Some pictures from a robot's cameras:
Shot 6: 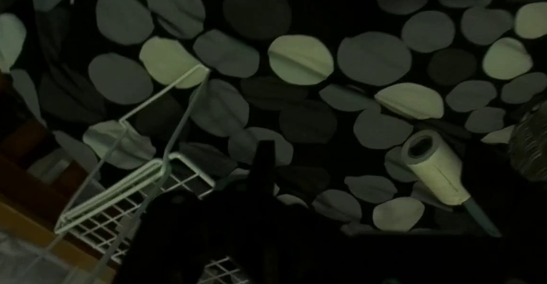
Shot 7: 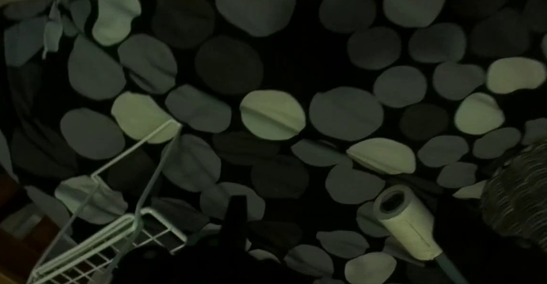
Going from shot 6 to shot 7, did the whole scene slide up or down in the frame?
Down.

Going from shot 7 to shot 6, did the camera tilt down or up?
Down.

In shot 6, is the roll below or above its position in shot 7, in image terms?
Above.

